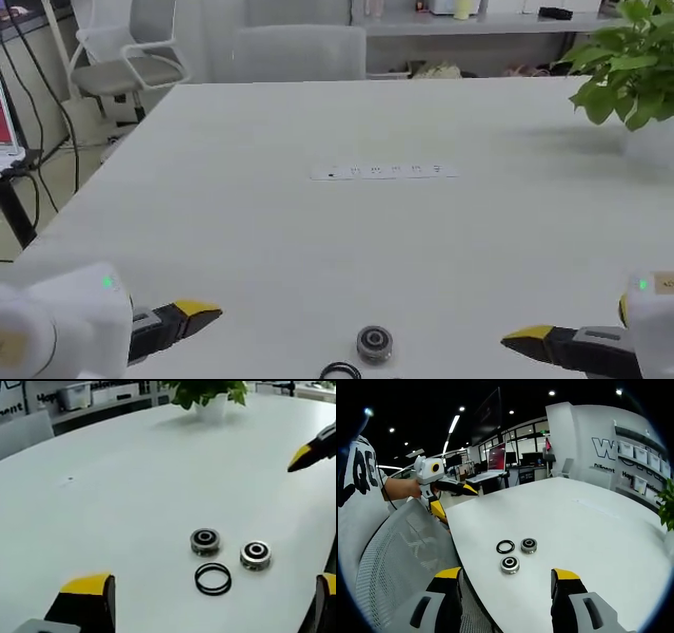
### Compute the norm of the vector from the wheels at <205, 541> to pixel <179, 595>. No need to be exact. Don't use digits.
Eight centimetres.

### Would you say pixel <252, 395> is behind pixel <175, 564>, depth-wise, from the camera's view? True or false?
True.

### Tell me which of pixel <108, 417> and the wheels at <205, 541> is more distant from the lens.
Pixel <108, 417>.

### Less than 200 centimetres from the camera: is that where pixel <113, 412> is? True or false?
False.

